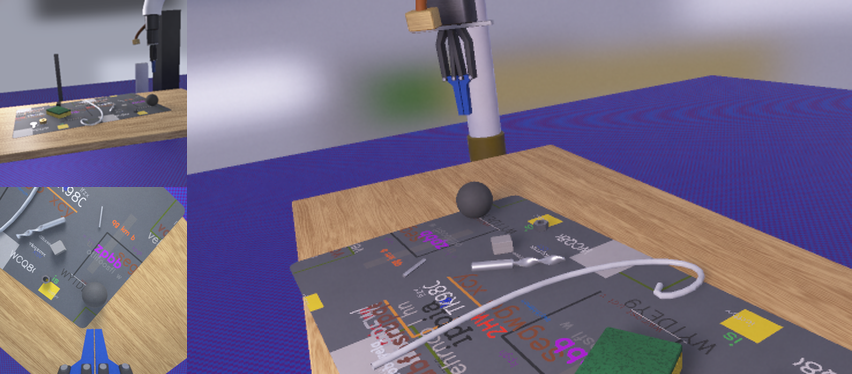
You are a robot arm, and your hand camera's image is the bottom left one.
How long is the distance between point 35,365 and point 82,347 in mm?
141

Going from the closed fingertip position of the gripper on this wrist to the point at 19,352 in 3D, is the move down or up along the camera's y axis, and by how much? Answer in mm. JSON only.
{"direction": "down", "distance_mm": 133}

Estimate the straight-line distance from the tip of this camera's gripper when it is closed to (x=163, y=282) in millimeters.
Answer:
233

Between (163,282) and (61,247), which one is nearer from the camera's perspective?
(61,247)

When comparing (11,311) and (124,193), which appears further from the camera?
(11,311)

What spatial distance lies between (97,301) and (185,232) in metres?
0.253

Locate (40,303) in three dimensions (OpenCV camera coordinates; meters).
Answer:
(-0.134, 0.057, 0.298)

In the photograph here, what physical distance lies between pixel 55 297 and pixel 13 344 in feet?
0.577

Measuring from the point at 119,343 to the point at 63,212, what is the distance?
0.349 m

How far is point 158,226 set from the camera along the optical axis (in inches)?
10.51

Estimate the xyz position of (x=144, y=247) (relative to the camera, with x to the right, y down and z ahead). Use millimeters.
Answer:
(118, -75, 274)

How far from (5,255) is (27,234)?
0.249 ft

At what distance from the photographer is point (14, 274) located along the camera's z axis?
0.940ft

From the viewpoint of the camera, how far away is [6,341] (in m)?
0.314

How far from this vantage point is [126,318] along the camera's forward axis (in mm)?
302

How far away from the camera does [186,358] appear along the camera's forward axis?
115.6 cm

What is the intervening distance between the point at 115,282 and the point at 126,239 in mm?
102

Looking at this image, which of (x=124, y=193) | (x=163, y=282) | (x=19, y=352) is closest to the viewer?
(x=124, y=193)

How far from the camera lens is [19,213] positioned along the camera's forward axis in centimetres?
26.1

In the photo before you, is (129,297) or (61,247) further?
(129,297)

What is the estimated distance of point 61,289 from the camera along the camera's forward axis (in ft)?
0.954

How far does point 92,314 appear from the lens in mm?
300

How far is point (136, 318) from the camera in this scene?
0.301 meters

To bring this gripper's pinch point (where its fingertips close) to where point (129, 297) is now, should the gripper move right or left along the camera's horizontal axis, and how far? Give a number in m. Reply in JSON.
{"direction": "right", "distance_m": 0.089}

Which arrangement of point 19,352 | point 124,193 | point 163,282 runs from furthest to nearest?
1. point 19,352
2. point 163,282
3. point 124,193

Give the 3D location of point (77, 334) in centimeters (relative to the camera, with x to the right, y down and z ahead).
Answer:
(-4.1, 14.1, 30.9)

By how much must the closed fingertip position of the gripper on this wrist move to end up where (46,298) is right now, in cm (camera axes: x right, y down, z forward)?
(-11.8, -1.4, 16.1)
